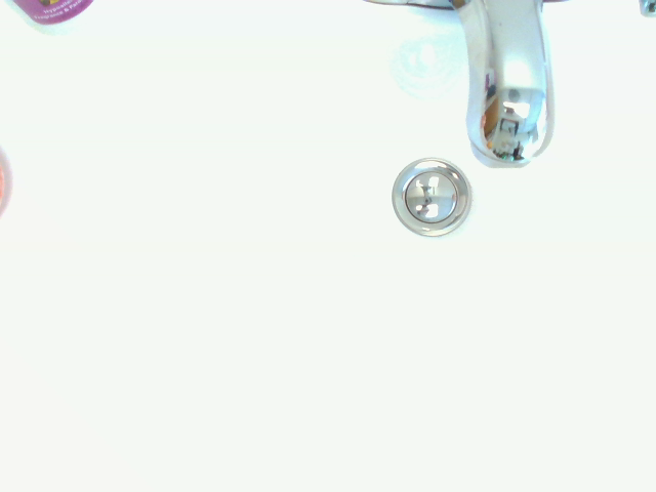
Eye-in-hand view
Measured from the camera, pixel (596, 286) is forty-four centimetres away.
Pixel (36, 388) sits forty-six centimetres from the camera.
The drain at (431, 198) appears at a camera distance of forty-five centimetres.
